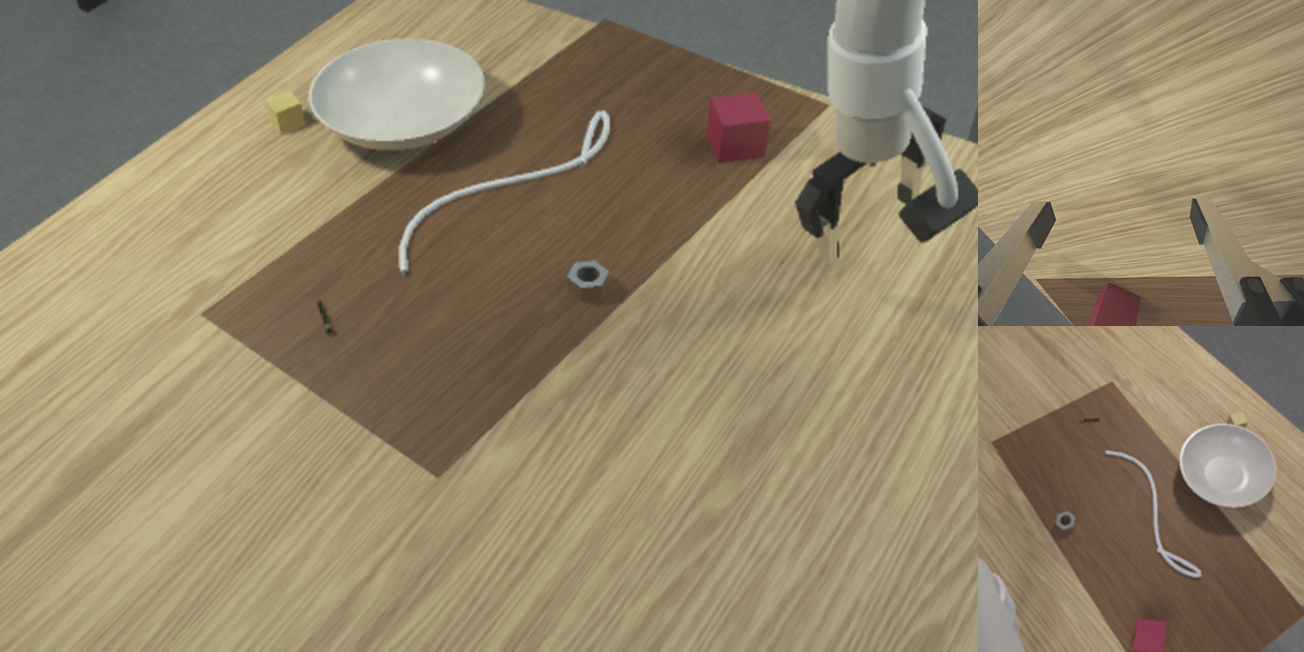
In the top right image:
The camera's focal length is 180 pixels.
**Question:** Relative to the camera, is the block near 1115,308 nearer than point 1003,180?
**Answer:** no

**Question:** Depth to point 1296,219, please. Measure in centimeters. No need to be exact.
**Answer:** Its depth is about 14 cm.

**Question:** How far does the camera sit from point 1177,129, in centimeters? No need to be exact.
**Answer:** I'd say 13 cm.

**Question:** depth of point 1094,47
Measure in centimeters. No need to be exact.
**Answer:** It's 12 cm away.

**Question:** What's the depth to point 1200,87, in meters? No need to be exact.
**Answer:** Roughly 0.11 m.

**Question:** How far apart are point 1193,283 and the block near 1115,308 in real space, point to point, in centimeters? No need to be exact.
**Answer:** My estimate is 10 cm.

